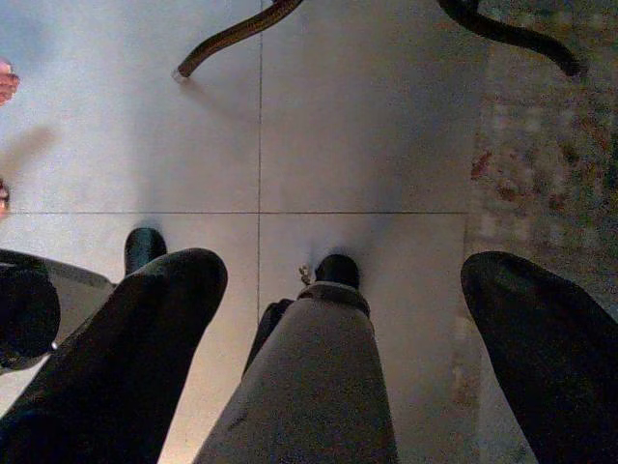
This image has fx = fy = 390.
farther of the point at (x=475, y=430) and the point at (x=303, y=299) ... The point at (x=475, y=430).
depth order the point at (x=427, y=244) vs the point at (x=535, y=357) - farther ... The point at (x=427, y=244).
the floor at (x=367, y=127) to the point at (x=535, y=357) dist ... 0.586 metres.
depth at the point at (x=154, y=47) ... 0.645 metres.
